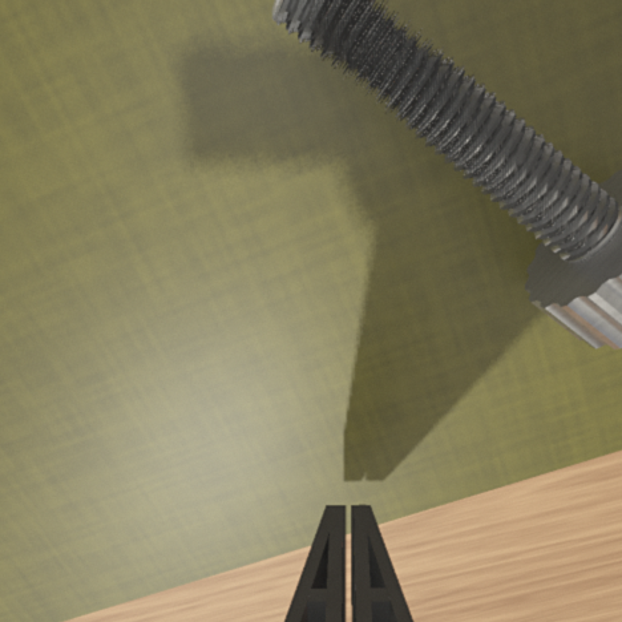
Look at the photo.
<question>Please give the horizontal and the vertical move that line up the jaws with the bolt. (in centimeters)</question>
<answer>3.8cm right; 6.2cm up</answer>
<question>In the eye-in-hand camera, how far vertically is the spot at pixel (184, 209) from the gripper's approach line, in centimeters?</question>
<answer>6.4cm up</answer>
<question>Is the spot at pixel (545, 108) rightward of where the gripper currently is? Return a boolean.</question>
<answer>true</answer>
<question>Current distance from fingertips to the spot at pixel (211, 463), in centimeters?</question>
<answer>3.3cm</answer>
<question>If you want to line up with the spot at pixel (184, 209), is it a left or a right move?</question>
<answer>left</answer>
<question>What's the camera depth reading for the bolt, in centimeters?</question>
<answer>7.9cm</answer>
